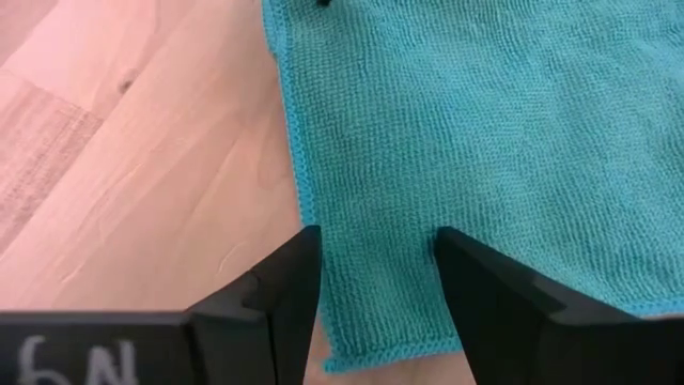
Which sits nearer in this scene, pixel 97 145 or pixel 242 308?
pixel 242 308

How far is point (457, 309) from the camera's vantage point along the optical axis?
3.25 inches

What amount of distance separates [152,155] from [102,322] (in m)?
0.102

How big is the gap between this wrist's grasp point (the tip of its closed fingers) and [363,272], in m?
0.008

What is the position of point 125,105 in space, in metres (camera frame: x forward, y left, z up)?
(0.127, 0.080, 0.032)

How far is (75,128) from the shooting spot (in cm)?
12.4

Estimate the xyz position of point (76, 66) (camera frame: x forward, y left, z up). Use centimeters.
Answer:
(13.0, 10.1, 4.8)

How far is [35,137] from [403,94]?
0.132 m

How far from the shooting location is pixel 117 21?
136 mm

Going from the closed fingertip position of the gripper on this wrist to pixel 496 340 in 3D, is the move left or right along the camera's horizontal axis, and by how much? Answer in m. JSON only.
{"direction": "right", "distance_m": 0.020}

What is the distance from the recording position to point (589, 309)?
0.202 feet

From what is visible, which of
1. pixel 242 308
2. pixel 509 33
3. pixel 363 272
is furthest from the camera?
pixel 509 33

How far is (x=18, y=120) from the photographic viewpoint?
0.405 feet

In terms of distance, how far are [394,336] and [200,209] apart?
76mm

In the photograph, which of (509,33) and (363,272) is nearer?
(363,272)

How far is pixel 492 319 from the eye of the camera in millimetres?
68

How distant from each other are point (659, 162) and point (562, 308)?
0.351 ft

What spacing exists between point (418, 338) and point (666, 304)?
0.085 m

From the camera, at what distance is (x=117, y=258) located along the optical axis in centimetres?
11.3

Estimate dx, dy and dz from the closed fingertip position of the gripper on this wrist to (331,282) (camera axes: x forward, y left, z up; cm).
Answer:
(0.0, 1.4, -1.0)

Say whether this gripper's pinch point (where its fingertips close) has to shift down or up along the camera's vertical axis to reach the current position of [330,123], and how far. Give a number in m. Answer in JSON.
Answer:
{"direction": "up", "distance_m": 0.043}

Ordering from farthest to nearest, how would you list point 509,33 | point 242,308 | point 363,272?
point 509,33, point 363,272, point 242,308

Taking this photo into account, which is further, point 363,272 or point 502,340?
point 363,272

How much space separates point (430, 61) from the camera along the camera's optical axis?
128mm

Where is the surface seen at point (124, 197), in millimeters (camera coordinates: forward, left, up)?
(118, 75, -1)

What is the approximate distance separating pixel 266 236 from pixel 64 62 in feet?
0.340

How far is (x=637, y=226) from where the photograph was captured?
11.9 cm
